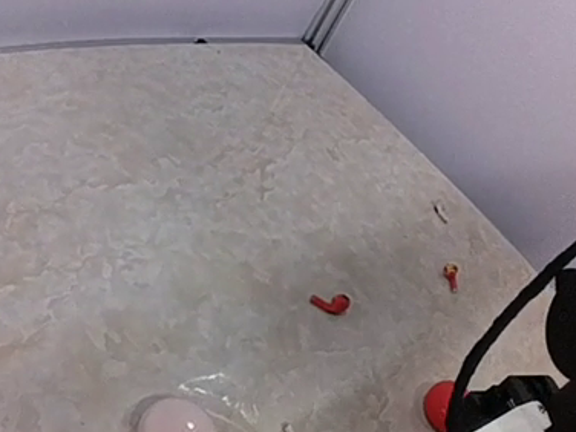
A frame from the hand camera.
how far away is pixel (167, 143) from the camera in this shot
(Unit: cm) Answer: Its depth is about 51.2 centimeters.
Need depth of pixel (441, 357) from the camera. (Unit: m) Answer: Maybe 0.468 meters.
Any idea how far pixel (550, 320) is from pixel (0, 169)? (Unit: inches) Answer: approx 15.8 inches
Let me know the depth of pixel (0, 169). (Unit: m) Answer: Somewhere near 0.396 meters.
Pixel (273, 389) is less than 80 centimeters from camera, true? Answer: yes
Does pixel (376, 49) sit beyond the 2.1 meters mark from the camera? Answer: no
